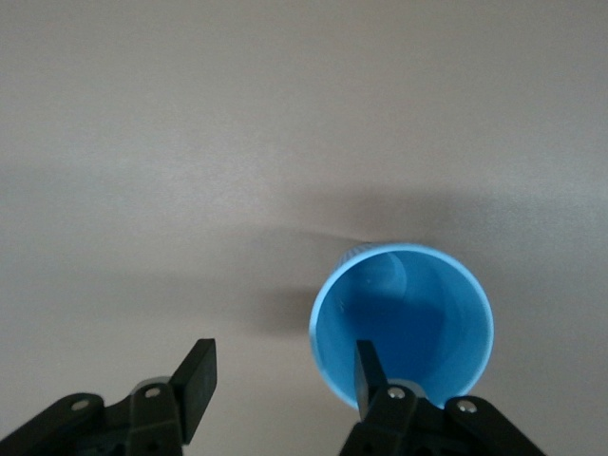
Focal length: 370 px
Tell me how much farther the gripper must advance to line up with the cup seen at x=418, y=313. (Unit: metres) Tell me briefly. The cup seen at x=418, y=313: 0.076 m.
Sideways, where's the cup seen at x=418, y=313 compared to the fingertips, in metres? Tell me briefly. 0.083 m to the right.
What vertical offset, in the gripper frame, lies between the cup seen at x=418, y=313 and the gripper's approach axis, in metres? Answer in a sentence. It's 0.002 m up.
